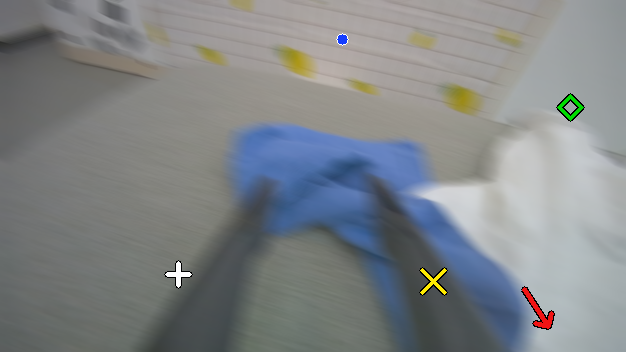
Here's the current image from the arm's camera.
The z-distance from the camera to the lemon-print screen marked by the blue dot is 789 mm.
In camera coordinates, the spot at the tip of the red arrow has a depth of 137 mm.
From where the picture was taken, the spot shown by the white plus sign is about 146 mm away.
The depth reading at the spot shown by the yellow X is 64 mm.
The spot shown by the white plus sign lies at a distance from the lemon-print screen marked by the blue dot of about 829 mm.
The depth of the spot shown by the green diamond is 908 mm.
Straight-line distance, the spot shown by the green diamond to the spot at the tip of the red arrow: 1227 mm.
